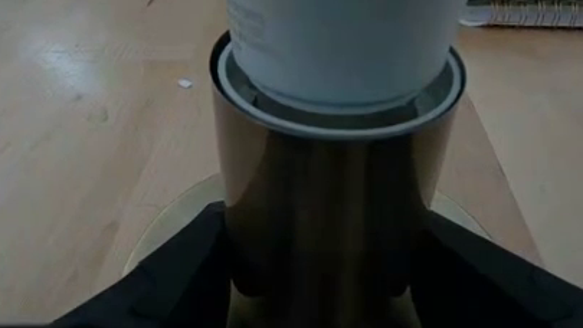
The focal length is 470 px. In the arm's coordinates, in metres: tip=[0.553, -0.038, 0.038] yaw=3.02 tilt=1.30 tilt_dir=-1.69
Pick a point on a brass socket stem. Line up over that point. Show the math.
Brass socket stem: at (330, 243)
Spot straight below the gripper: (315, 307)
Gap right in the picture ≈ 0.000 m
Gap up in the picture ≈ -0.026 m, after correcting for the viewing angle (in raw pixels, the point is above the landing spot)
Picture right, in the arm's axes = (cos(yaw), sin(yaw)) = (cos(3.02), sin(3.02)) = (-0.993, 0.121)
Picture up, in the arm's axes = (-sin(yaw), cos(yaw)) = (-0.121, -0.993)
Move = gap right × picture right + gap up × picture up = 0.000 × (-0.993, 0.121) + (-0.026) × (-0.121, -0.993) = (0.003, 0.026) m
New position = tip + move = (0.553, -0.038) + (0.003, 0.026) = (0.556, -0.012) m
Distance to move = √(0.003² + 0.026²) = 0.026 m
Already lined up (within 0.02 m)? 0.026 ≥ 0.02, so no
